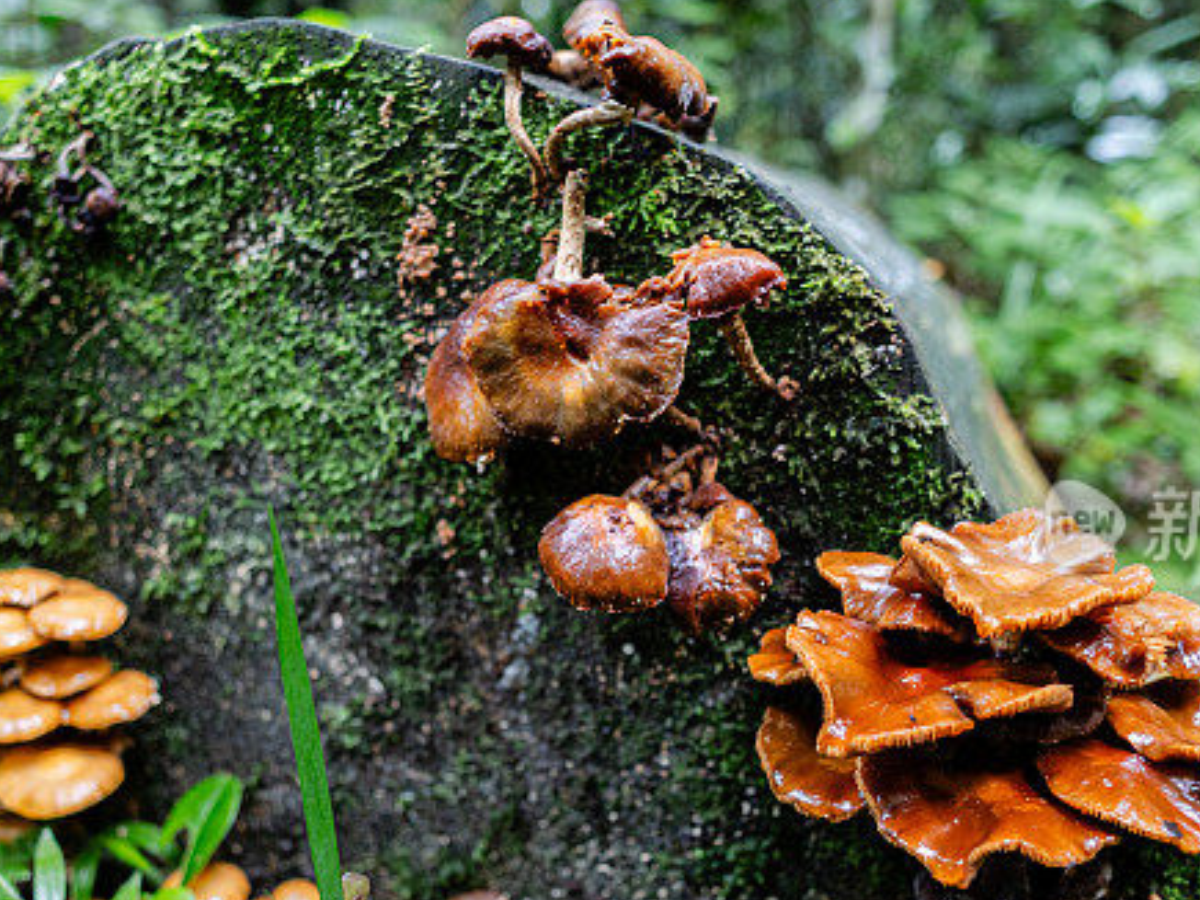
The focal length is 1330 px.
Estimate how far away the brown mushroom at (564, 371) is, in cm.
34.6
